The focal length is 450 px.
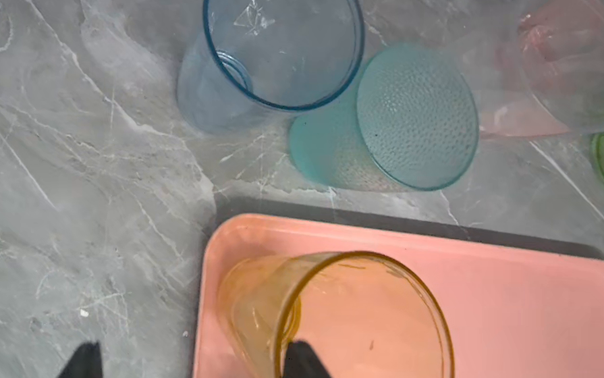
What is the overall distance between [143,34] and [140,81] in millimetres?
35

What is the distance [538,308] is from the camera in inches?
17.60

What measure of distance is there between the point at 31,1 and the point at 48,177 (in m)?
0.123

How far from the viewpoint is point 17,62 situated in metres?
0.279

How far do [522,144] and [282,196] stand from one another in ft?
0.781

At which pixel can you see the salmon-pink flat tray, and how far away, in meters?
(557, 331), 0.453 meters

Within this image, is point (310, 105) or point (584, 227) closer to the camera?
point (310, 105)

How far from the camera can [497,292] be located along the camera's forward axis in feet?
1.417

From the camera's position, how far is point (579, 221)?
1.579ft

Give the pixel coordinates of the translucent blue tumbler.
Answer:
[275, 31]

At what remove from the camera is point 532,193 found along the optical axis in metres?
0.462

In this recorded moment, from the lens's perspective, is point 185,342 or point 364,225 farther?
point 364,225

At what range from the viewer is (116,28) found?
12.22 inches

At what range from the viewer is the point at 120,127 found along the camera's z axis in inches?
12.16

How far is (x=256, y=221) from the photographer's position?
0.339m

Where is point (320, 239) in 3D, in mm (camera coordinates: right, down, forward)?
(10, 34, 368)

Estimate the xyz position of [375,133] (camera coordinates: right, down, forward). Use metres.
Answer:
(0.037, -0.030, 0.262)

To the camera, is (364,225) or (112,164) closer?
(112,164)

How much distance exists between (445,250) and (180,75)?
0.825 ft
